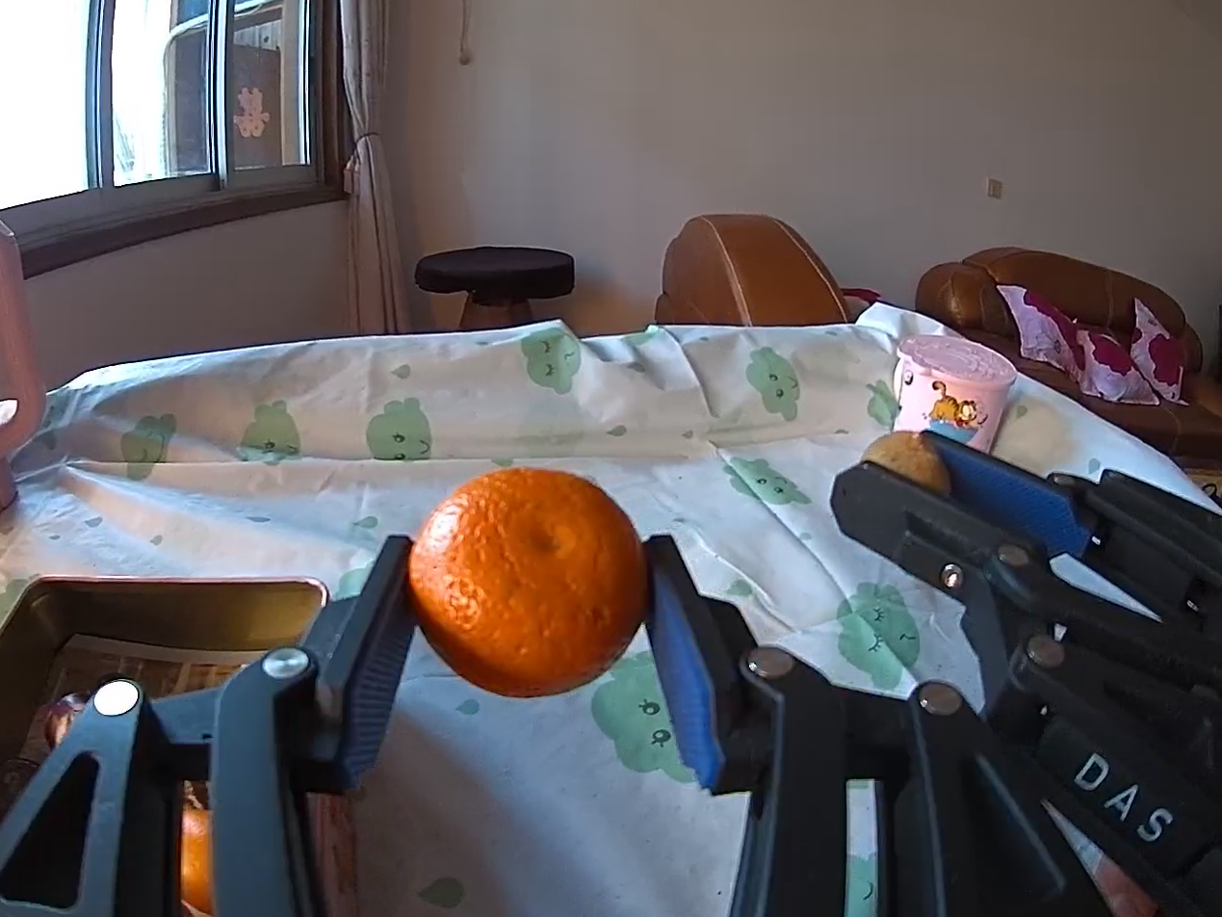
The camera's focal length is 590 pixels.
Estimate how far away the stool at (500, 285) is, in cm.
212.8
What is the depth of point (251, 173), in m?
1.704
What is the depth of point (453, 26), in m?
2.177
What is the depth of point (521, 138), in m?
2.332
